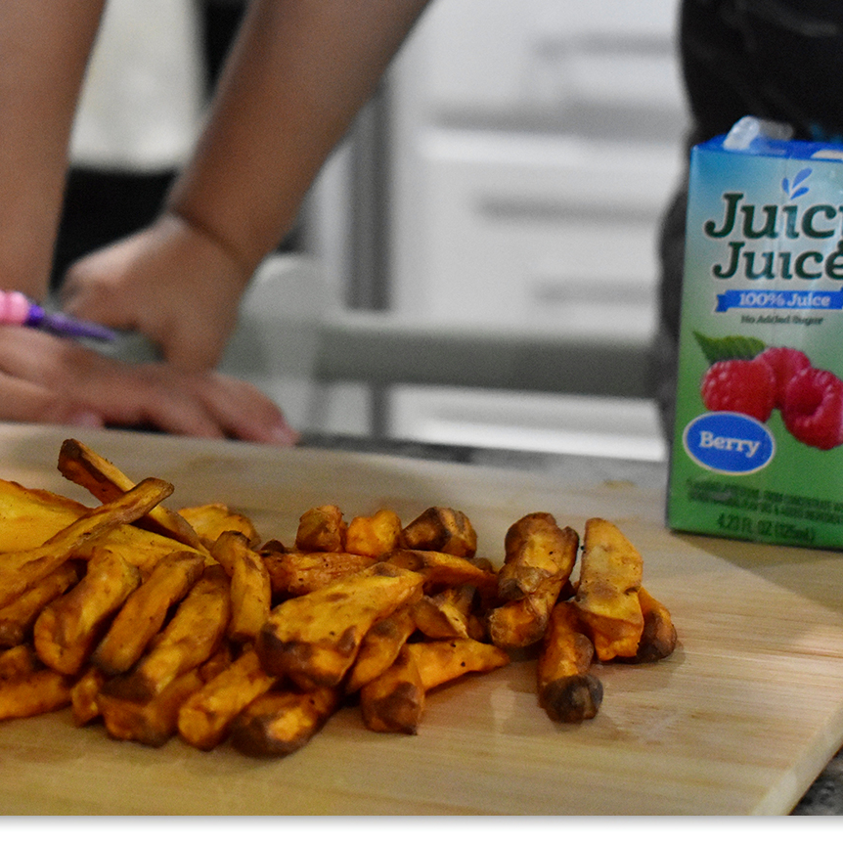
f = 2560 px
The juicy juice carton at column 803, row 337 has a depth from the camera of 0.694 m.
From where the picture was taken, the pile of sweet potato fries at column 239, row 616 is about 0.617 m away.
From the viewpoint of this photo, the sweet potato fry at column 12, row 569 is 0.631 m away.
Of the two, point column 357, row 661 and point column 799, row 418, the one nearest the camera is point column 357, row 661.
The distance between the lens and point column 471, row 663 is 0.624 m.
